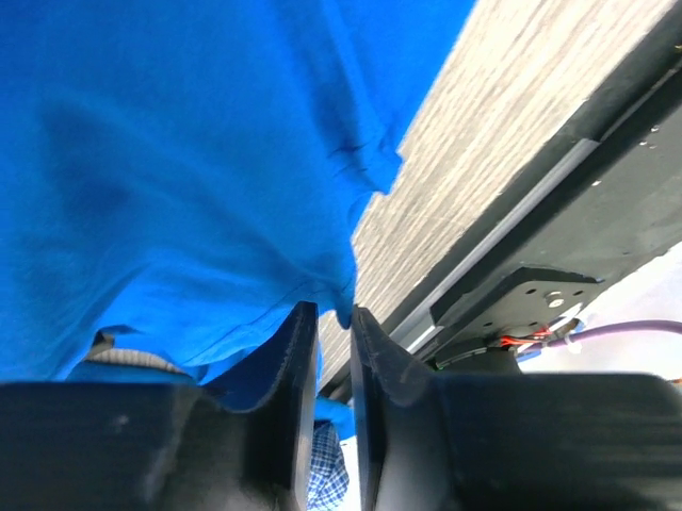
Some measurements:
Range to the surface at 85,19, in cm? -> Approximately 8.7 cm.
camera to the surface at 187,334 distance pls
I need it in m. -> The surface at 187,334 sits about 0.177 m away.
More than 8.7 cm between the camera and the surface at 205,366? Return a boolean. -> True
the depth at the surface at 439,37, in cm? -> Somewhere near 10.7 cm.
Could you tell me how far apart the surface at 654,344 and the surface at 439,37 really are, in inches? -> 15.5 in
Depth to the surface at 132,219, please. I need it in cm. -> Maybe 13.1 cm.
